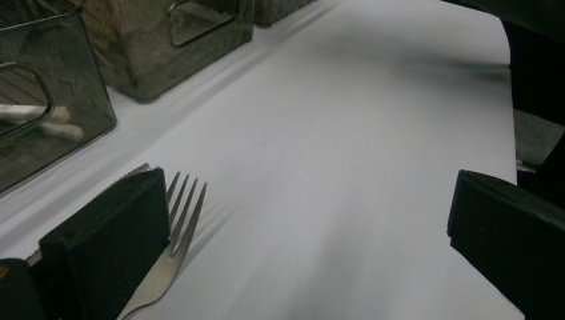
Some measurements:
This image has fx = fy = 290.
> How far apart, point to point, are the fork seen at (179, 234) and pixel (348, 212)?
Straight line: 9.8 centimetres.
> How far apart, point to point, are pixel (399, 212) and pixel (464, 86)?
Straight line: 19.4 centimetres.
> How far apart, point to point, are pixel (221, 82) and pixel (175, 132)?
Straight line: 7.1 centimetres.
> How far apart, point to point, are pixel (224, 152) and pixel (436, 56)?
Straight line: 27.9 centimetres.
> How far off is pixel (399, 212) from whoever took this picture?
I'd estimate 18.0 centimetres.
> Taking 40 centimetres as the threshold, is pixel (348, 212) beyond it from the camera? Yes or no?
No.
